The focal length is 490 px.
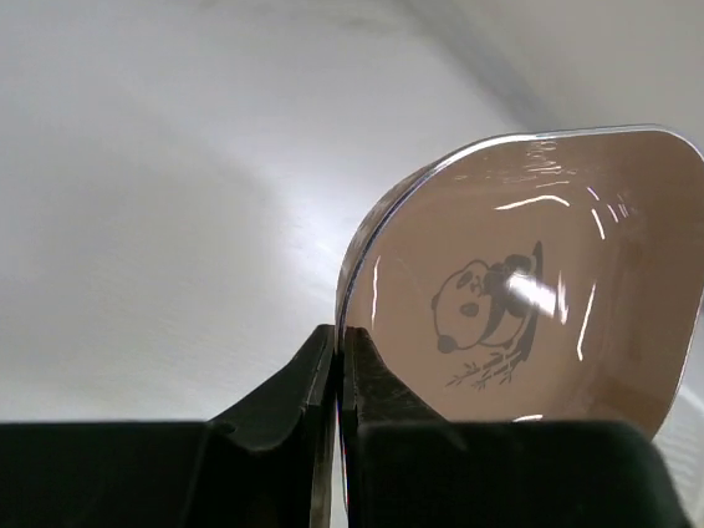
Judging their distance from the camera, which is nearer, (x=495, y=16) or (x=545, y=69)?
(x=495, y=16)

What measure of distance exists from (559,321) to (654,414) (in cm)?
5.3

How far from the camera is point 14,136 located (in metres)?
0.239

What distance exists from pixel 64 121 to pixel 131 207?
5.1 cm

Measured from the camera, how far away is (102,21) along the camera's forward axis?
250 mm

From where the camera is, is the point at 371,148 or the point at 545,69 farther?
the point at 545,69

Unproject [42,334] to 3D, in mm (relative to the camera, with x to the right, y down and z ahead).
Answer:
(-161, 37, 253)

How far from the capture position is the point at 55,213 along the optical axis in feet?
0.820

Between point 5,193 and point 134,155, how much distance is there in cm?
6.3

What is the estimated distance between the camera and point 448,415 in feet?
0.603

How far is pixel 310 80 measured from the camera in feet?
1.002

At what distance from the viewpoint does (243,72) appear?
0.937 feet

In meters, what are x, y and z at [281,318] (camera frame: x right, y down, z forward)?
(-0.045, 0.035, 0.314)

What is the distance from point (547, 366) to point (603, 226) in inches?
2.33

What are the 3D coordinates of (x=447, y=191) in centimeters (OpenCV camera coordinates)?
(3.1, -2.3, 15.7)

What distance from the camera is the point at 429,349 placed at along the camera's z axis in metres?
0.174

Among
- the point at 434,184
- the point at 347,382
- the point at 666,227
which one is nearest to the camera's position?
the point at 347,382

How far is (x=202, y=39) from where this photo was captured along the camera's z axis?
273mm

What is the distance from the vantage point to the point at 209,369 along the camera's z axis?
296 mm

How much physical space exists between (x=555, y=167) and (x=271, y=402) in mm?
131

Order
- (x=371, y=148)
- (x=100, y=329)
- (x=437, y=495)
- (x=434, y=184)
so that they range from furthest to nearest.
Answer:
(x=371, y=148), (x=100, y=329), (x=434, y=184), (x=437, y=495)

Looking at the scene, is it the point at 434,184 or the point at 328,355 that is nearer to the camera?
the point at 328,355

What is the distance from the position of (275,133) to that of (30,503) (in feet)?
0.937
